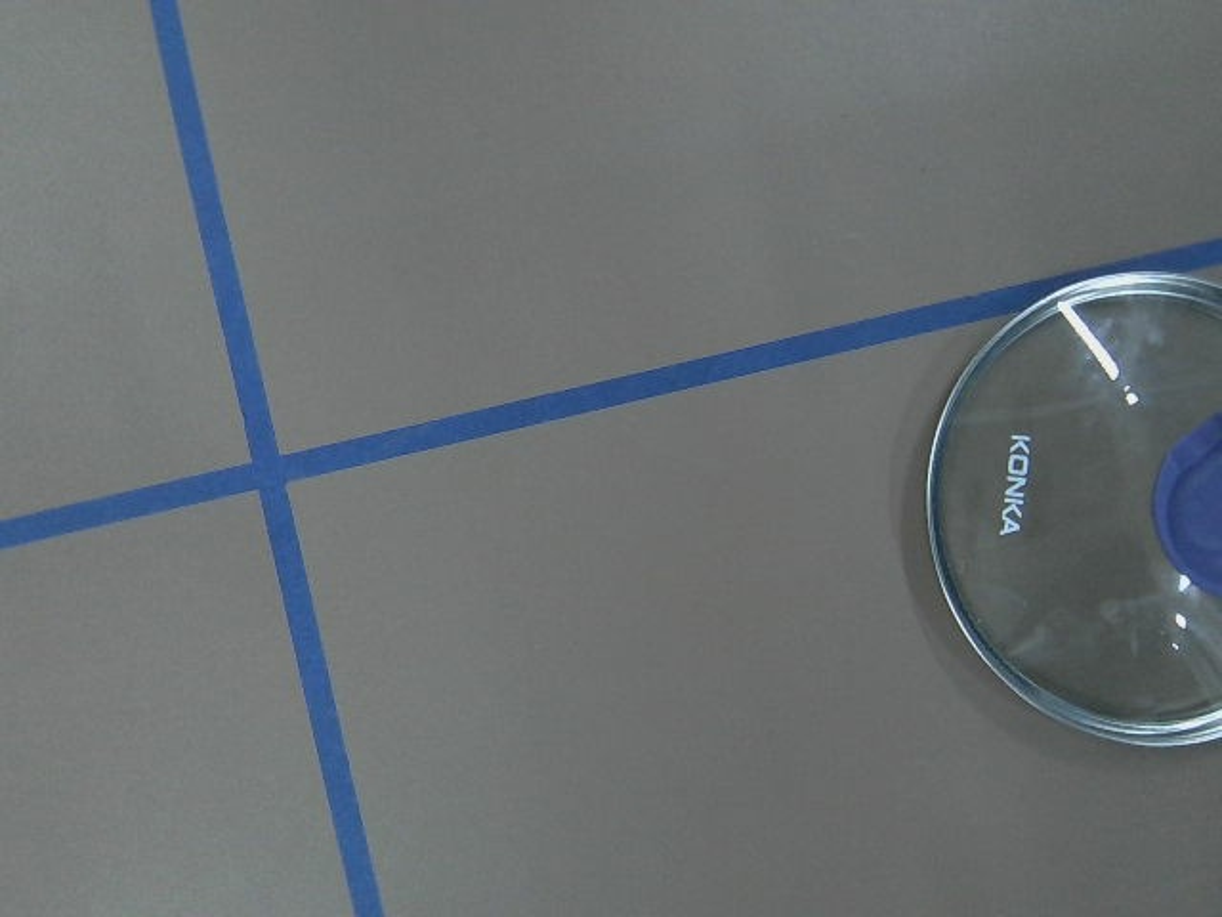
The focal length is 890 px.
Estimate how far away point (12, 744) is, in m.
0.319
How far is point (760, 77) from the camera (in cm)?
33.6
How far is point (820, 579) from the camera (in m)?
0.332
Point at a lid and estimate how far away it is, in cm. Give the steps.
Position in the image: (1075, 463)
Edge pixels: (1074, 285), (1074, 725)
Span in the image = 725 - 285 = 440 px
Actual span ≈ 16.7 cm
Depth = focal length · actual span / span in the image = 890 · 16.7 / 440 = 33.8 cm
